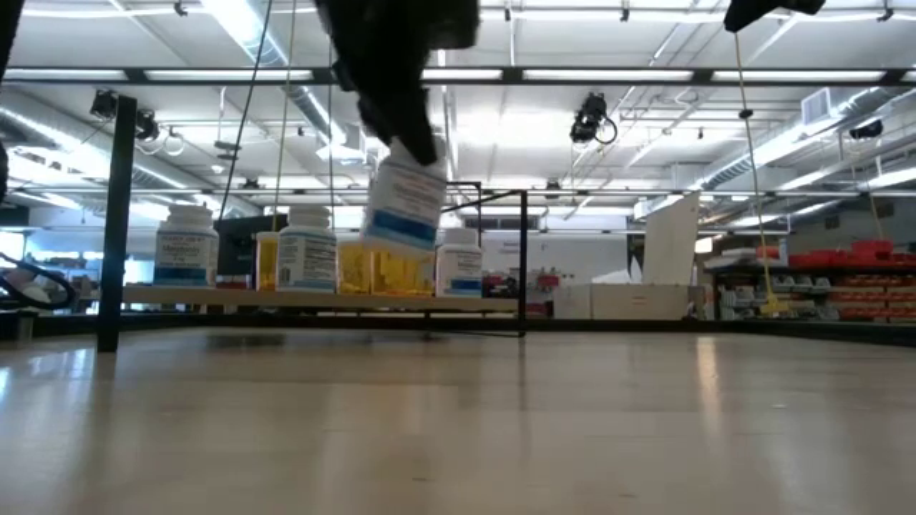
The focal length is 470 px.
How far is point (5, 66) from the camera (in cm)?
39.3
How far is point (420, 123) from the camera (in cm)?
30.6
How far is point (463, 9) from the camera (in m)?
0.322
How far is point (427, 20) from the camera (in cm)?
33.4
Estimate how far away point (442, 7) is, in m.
0.320
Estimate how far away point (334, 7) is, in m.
0.244
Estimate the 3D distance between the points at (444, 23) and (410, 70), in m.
0.066
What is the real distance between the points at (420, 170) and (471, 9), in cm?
11.7
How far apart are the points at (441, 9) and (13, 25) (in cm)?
37.1
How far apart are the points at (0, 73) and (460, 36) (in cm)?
38.7
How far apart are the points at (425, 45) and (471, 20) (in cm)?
6.6
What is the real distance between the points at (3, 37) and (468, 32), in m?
0.388
